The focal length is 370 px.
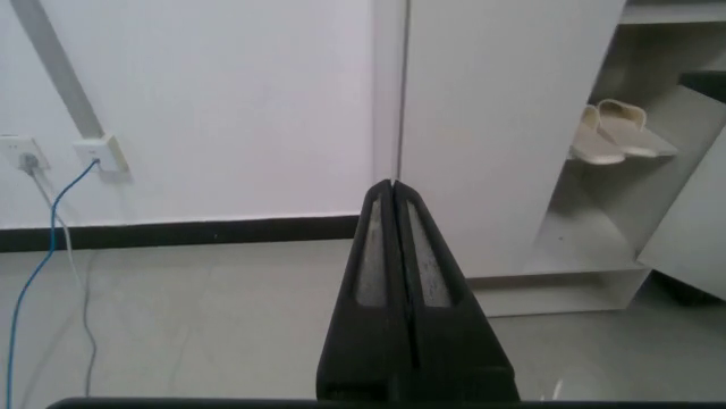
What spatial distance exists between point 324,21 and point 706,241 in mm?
733

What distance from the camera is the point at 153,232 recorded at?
2.879 feet

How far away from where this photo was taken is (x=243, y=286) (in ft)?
2.725

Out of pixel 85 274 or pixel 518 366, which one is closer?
pixel 518 366

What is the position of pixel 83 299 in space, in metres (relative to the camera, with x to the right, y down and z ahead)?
(-0.610, 0.201, 0.810)

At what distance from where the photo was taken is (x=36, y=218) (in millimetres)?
852

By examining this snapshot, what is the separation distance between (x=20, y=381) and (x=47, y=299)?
182 mm

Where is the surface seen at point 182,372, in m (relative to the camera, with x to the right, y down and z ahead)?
(-0.337, 0.310, 0.697)

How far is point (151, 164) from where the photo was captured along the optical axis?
2.577 feet

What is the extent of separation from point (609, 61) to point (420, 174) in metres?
0.497

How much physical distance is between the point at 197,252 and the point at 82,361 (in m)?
0.303

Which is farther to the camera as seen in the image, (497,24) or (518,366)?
(518,366)

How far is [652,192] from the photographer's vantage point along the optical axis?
2.144ft

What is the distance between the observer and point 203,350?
727 mm

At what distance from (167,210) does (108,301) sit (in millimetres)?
231

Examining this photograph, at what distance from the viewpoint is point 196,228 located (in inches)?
34.50

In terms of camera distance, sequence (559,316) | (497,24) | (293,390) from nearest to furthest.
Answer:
1. (497,24)
2. (293,390)
3. (559,316)

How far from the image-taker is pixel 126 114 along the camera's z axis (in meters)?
0.719

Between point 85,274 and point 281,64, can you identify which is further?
point 85,274

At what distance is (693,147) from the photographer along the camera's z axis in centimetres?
57.1

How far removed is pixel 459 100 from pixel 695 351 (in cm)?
74.7

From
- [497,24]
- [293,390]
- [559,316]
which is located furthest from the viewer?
[559,316]

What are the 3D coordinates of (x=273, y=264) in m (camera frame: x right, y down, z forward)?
(-0.203, 0.132, 0.876)
